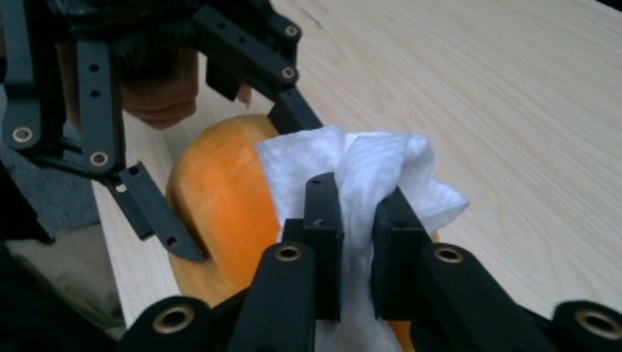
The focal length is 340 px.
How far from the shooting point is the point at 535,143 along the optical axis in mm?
274

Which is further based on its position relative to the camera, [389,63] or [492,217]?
[389,63]

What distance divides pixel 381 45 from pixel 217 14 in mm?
259

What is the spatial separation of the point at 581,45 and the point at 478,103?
17.1 centimetres

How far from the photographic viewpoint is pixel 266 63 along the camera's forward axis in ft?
0.456

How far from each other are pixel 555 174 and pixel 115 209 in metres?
0.330

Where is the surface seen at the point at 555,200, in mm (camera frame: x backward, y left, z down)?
(-241, -179, 18)

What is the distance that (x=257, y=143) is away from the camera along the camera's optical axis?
109 millimetres

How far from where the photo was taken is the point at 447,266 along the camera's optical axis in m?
0.063

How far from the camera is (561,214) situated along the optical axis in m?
0.234

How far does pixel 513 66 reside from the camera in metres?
0.338

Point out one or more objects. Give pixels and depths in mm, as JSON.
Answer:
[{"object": "ball", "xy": [221, 192], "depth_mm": 101}, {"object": "wipe", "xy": [373, 163], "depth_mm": 87}]

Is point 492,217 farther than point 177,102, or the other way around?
point 492,217

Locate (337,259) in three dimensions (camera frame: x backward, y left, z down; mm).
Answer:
(-72, -6, 18)

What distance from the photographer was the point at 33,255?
297 millimetres

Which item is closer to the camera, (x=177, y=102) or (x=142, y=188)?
(x=142, y=188)

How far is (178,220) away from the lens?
118 mm

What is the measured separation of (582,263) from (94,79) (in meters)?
0.286
